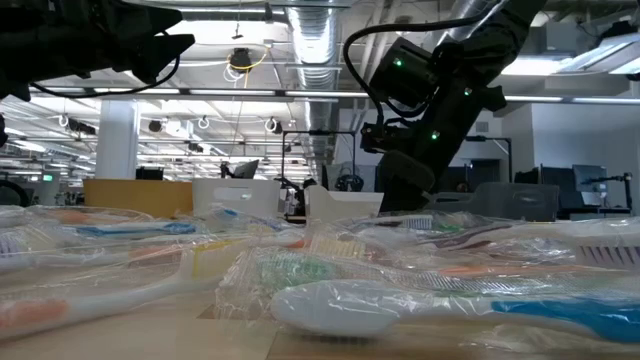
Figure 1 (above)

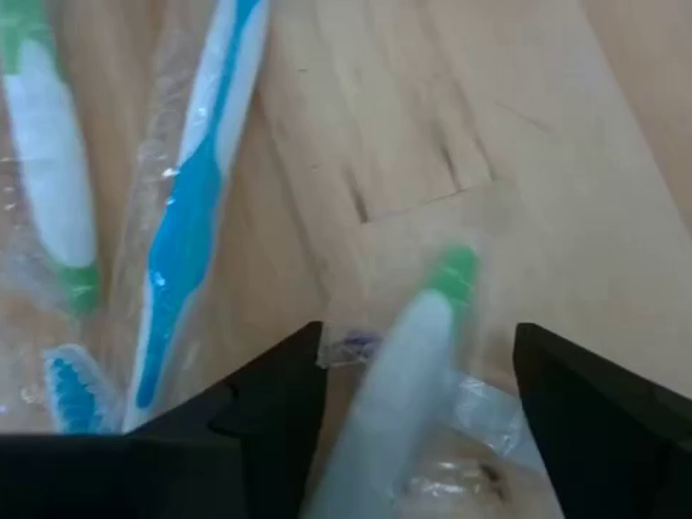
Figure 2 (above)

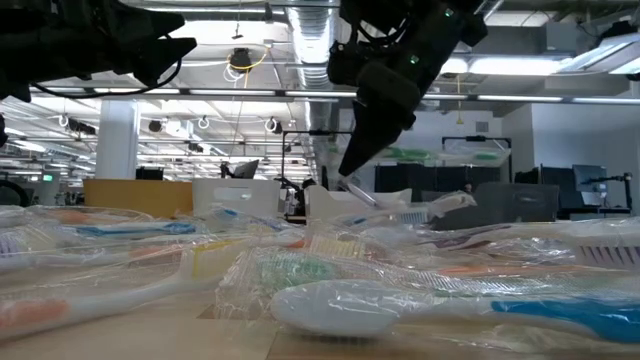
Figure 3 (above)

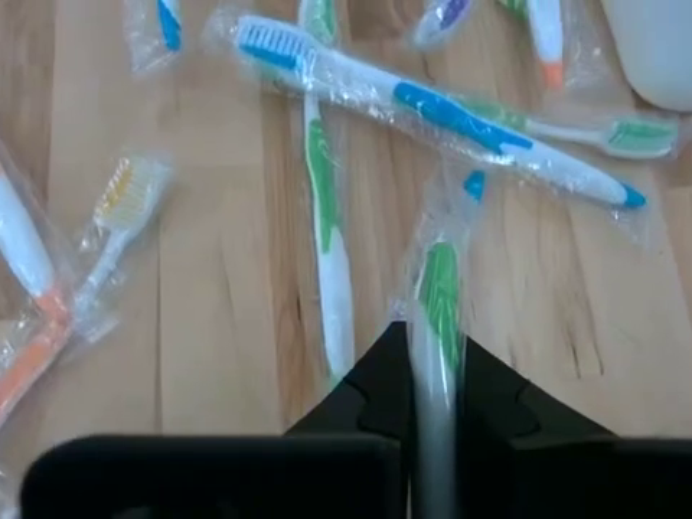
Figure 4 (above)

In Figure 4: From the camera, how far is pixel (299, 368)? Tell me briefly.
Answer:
Pixel (299, 368) sits about 18.1 cm away.
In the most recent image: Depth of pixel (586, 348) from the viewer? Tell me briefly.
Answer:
It's roughly 18.3 cm from the lens.
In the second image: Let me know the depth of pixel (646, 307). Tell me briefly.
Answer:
Close to 11.3 cm.
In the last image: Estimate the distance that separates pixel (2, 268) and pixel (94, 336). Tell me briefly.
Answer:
Straight line: 4.6 cm.
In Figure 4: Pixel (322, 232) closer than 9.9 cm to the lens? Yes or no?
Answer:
no
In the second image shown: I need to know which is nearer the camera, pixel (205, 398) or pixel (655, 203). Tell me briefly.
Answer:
It looks like pixel (205, 398) is nearer.
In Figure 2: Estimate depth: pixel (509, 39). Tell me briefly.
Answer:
About 12.9 cm from the camera.
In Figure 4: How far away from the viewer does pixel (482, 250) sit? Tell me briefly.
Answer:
That's 19.3 cm.
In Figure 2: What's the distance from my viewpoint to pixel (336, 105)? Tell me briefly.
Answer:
Roughly 12.8 cm.
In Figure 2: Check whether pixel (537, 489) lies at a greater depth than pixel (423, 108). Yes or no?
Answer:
no
